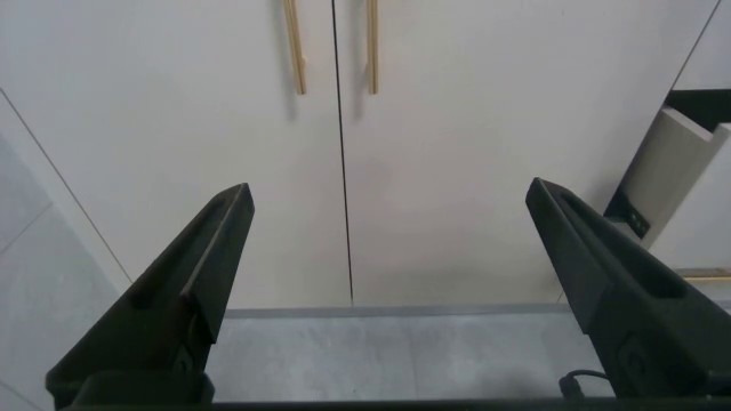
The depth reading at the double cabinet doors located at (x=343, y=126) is 42 centimetres.
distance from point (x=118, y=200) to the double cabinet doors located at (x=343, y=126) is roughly 34 centimetres
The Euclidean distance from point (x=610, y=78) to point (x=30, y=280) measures 74 centimetres.
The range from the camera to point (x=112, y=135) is 44 centimetres.
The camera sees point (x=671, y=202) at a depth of 51 centimetres.
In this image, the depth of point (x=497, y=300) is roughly 66 centimetres.
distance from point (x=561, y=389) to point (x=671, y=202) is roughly 37 centimetres
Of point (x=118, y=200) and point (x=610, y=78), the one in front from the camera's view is point (x=610, y=78).
